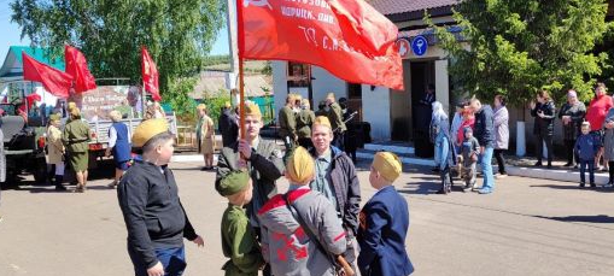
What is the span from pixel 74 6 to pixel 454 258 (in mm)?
23524

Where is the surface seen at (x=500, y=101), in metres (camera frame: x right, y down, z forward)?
(3.73, -0.70, 12.70)

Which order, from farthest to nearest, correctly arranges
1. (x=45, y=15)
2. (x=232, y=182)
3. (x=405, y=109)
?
(x=45, y=15) → (x=405, y=109) → (x=232, y=182)

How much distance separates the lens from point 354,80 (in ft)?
17.1

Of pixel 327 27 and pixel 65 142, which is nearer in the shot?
pixel 327 27

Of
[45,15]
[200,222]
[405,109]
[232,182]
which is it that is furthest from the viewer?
[45,15]

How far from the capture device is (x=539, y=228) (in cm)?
840

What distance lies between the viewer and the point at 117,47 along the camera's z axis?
2680 cm

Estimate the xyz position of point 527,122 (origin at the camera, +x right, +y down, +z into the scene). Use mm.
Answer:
(5429, -387, 16115)

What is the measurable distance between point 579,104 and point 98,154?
1005cm

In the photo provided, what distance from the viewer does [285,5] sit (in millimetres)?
5102

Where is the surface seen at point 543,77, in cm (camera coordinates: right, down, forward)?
(488, -125, 1353)

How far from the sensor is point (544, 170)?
12.8m

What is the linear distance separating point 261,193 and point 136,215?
3.61 feet

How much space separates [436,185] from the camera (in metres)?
12.3

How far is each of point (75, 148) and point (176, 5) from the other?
51.0 feet

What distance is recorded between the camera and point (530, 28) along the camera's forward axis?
1392 cm

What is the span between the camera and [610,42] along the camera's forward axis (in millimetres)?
14572

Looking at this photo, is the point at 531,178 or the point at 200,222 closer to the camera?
the point at 200,222

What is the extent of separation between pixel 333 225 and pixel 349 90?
18781mm

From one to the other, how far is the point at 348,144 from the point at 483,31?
13.7ft

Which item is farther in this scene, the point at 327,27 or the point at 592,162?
the point at 592,162

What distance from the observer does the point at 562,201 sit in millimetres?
10163
